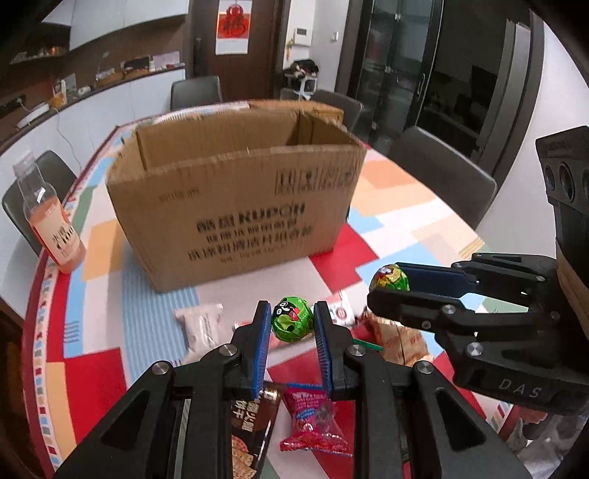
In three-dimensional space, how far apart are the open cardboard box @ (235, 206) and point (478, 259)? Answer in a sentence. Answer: I'd say 0.197 meters.
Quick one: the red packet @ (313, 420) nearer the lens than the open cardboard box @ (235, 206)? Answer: Yes
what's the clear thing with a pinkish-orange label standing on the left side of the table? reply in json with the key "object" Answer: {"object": "bottle"}
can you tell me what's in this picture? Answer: black robot grippers are working over a table with a colourful patterned cloth, where there's a big cardboard box, some snack packets and a bottle, with chairs around it.
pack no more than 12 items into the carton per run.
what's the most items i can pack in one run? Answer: you can pack up to 12 items per run.
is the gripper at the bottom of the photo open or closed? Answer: partly open, around something
